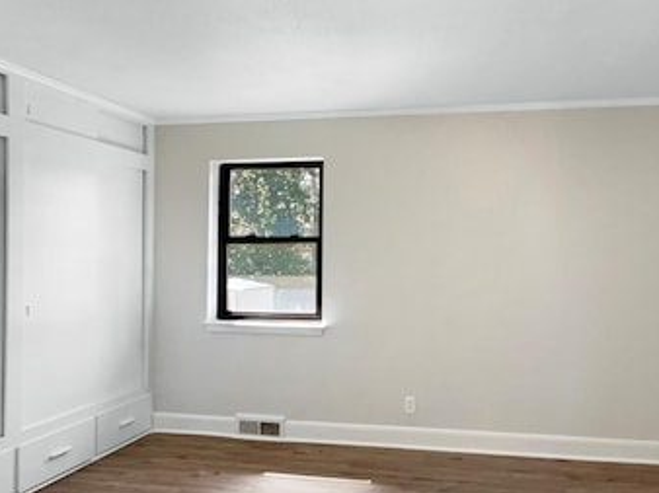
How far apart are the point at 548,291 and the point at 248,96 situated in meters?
2.44

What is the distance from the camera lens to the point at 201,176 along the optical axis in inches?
169

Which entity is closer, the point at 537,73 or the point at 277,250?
the point at 537,73

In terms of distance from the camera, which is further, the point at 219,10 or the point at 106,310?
the point at 106,310

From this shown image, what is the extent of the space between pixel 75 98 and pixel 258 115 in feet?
3.79

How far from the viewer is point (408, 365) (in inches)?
146

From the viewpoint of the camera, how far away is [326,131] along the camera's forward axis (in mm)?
3971

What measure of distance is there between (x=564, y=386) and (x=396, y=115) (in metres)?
2.28

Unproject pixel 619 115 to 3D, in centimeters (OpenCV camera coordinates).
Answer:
(198, -89, 320)

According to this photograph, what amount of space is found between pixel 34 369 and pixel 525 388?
3066 mm

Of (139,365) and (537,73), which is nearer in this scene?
(537,73)

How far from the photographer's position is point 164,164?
4.40m

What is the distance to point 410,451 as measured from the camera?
11.9 feet

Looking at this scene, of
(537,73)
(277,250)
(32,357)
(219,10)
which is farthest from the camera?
(277,250)

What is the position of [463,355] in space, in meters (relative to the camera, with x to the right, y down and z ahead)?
(0.98, 0.78, 3.58)

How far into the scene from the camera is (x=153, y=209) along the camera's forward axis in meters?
4.41

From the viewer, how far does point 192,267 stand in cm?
433

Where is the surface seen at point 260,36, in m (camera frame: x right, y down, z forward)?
(-0.30, -1.00, 2.58)

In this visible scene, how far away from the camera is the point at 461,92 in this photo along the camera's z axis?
327 centimetres

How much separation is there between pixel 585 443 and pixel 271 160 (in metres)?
3.08

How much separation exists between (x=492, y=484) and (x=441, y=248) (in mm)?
1581

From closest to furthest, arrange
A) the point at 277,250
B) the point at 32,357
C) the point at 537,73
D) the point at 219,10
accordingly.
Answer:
1. the point at 219,10
2. the point at 537,73
3. the point at 32,357
4. the point at 277,250

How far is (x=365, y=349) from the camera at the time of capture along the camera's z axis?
3.83m
